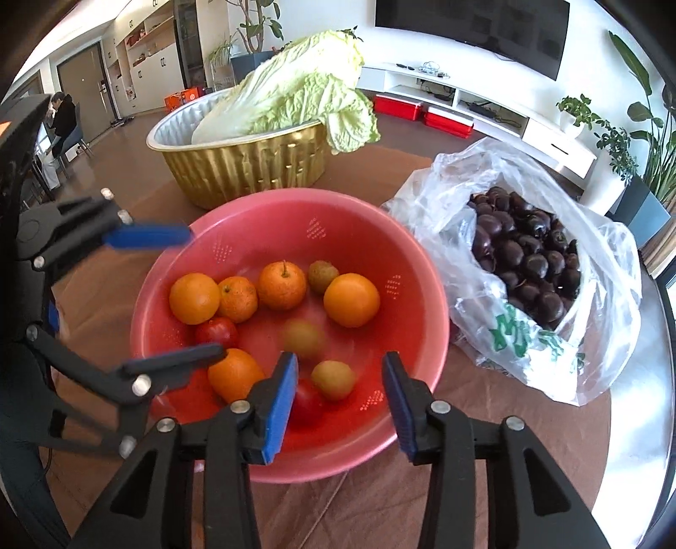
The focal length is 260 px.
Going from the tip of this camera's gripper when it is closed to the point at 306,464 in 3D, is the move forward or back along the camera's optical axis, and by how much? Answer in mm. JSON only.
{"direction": "back", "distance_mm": 35}

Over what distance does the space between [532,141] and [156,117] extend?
405.9 centimetres

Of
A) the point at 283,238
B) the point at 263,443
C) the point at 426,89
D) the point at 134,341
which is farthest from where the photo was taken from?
the point at 426,89

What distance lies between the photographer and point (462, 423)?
6.6 cm

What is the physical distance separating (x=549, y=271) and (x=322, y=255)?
8.37 inches

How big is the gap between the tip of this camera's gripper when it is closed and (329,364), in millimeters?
27

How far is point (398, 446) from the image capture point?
0.146 m

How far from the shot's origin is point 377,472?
0.446ft

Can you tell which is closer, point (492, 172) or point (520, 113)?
point (492, 172)

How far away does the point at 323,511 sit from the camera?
120 millimetres

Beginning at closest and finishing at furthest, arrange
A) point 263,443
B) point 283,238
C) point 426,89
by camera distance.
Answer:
point 263,443, point 283,238, point 426,89

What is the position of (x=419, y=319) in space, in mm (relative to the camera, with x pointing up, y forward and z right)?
(-15, 142, 46)

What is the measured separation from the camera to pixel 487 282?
0.136 meters

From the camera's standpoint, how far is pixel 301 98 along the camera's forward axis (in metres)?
0.166

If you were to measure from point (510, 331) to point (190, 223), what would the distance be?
1.047 feet

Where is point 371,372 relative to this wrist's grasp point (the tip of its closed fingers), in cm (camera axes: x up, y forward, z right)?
(-1.4, 2.9, 2.0)

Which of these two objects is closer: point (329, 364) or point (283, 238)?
point (329, 364)

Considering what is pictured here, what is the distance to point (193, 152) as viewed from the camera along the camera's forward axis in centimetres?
18.1

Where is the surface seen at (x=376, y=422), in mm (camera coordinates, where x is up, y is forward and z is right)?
(-59, 107, 17)

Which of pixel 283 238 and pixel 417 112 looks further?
pixel 417 112

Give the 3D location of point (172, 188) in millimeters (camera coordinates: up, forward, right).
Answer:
(154, 302, -245)

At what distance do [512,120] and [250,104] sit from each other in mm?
1957

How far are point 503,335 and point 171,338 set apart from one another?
21.2cm

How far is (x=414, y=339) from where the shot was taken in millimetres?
138

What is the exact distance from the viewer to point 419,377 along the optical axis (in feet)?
0.388

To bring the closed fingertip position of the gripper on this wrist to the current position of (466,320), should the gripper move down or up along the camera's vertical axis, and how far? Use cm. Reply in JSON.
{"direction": "up", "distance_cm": 1.9}

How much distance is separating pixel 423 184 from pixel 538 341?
14.9 cm
